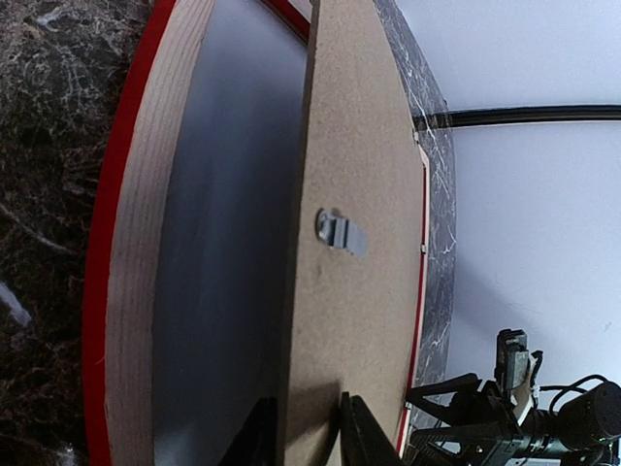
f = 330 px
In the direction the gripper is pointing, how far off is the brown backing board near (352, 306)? Approximately 2.2 cm.
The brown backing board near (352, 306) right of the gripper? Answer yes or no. yes
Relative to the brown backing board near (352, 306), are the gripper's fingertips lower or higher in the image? Lower.
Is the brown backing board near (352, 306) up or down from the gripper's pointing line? Up.
